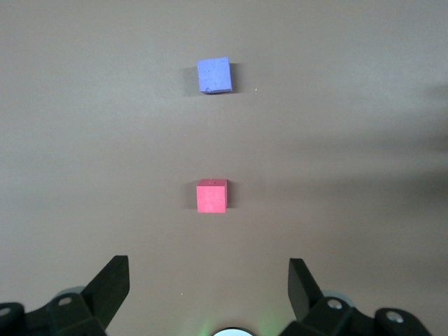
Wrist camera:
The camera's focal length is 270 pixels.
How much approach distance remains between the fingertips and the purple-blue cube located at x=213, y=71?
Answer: Along the tool axis, the purple-blue cube located at x=213, y=71 sits beyond the tool tip by 371 millimeters.
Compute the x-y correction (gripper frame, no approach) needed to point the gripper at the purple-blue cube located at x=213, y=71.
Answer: The in-plane displacement from the gripper axis to the purple-blue cube located at x=213, y=71 amounts to 14 millimeters to the left and 219 millimeters up.
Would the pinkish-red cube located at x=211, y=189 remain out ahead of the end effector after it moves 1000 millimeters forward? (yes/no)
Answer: no
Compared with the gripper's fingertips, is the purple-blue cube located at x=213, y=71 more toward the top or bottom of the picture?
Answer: The purple-blue cube located at x=213, y=71 is nearer the top of the picture than the gripper's fingertips.
